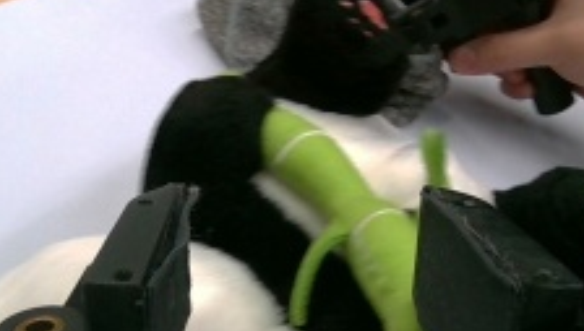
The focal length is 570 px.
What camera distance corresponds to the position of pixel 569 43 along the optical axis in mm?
325

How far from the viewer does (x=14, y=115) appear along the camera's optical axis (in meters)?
0.305

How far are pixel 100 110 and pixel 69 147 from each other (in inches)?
1.35

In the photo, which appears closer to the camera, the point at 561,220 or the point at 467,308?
the point at 467,308

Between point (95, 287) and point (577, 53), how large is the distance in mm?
323

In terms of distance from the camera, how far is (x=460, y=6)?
31.5cm

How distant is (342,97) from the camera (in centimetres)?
25.1

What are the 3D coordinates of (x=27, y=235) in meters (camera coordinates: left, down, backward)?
(0.123, 0.033, -0.252)

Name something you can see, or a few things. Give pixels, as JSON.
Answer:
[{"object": "green bamboo stalk", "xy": [342, 201]}]

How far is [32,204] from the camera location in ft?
0.869

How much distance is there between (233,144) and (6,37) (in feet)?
0.827

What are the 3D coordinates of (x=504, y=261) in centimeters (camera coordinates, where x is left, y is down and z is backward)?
(-2.9, 1.3, -7.8)

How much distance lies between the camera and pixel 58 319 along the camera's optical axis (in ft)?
0.218

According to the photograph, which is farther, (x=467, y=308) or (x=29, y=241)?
(x=29, y=241)

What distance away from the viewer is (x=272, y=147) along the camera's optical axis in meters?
0.174

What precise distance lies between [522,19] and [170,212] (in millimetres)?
298

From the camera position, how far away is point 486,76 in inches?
17.25

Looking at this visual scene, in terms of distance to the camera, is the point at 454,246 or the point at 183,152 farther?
the point at 183,152
